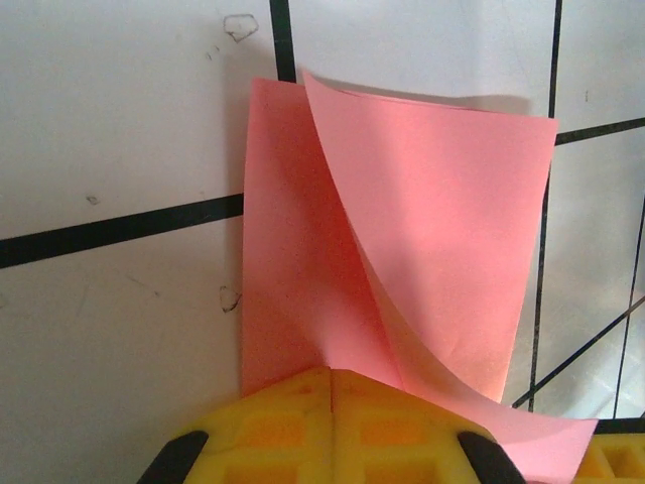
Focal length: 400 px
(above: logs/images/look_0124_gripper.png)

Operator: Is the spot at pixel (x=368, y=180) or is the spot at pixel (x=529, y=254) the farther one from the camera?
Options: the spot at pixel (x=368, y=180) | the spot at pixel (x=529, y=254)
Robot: the spot at pixel (x=529, y=254)
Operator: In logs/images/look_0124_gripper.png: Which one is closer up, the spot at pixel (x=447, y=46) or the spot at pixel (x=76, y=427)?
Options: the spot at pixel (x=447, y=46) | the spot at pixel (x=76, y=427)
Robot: the spot at pixel (x=76, y=427)
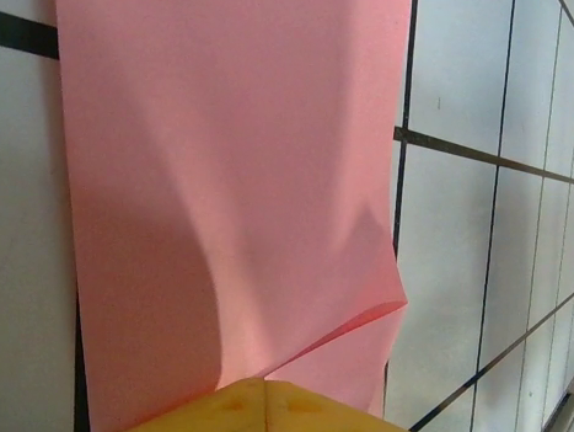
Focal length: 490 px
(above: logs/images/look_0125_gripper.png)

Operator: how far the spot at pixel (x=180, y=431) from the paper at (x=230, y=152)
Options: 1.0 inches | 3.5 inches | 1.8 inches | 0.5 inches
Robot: 1.8 inches
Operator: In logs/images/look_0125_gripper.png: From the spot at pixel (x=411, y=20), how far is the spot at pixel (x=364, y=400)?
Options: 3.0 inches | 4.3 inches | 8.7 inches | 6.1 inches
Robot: 4.3 inches
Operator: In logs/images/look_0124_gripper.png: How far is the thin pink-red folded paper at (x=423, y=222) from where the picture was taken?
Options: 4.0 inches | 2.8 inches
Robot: 4.0 inches
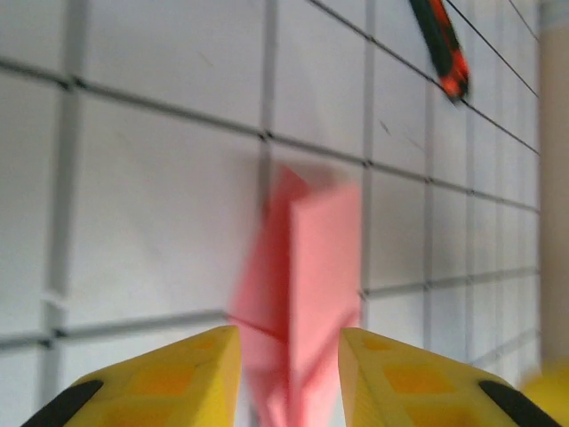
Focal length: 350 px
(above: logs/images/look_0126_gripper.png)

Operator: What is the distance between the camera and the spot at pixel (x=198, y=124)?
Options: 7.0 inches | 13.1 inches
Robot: 7.0 inches
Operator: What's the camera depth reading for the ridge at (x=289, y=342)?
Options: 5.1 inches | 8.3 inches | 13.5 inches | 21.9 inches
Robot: 8.3 inches
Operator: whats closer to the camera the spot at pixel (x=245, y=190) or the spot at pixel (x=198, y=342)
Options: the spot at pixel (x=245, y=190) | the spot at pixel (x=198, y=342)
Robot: the spot at pixel (x=198, y=342)
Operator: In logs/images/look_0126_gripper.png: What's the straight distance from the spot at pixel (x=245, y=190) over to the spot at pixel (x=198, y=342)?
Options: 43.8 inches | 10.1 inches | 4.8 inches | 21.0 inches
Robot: 4.8 inches
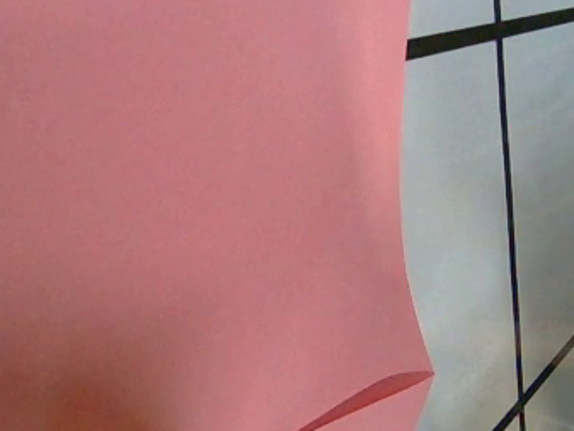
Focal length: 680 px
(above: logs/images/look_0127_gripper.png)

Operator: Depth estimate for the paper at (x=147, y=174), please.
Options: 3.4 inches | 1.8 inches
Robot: 3.4 inches
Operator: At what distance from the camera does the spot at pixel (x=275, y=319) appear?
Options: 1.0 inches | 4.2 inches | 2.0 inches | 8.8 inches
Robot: 4.2 inches
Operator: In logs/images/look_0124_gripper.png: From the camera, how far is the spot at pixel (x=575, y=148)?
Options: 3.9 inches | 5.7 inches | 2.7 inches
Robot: 5.7 inches
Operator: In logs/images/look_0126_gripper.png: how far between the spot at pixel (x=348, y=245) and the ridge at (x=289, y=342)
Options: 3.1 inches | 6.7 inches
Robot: 3.1 inches
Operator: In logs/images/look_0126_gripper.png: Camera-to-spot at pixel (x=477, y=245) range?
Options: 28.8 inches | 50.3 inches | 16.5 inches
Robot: 16.5 inches
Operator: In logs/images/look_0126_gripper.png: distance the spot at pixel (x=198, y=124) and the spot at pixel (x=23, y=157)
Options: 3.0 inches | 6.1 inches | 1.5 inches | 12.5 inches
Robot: 3.0 inches
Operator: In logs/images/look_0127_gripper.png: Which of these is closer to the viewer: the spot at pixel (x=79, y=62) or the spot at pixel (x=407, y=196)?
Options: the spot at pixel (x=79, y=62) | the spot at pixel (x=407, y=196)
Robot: the spot at pixel (x=79, y=62)
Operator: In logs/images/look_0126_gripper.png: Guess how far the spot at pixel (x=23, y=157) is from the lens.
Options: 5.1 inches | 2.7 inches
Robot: 5.1 inches
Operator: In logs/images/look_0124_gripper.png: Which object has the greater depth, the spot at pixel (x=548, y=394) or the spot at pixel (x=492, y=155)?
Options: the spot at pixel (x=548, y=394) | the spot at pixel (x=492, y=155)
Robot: the spot at pixel (x=548, y=394)
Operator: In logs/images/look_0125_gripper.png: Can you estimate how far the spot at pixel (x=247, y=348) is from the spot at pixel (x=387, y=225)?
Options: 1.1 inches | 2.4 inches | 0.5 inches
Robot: 2.4 inches
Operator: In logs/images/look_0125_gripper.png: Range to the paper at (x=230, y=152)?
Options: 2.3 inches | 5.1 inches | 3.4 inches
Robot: 3.4 inches
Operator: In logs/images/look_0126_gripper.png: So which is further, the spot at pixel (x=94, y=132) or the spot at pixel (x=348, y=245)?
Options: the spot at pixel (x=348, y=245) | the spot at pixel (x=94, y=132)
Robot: the spot at pixel (x=348, y=245)
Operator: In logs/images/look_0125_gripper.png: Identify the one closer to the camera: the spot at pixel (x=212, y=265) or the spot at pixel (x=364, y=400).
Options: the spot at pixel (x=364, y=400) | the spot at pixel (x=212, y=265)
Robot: the spot at pixel (x=212, y=265)
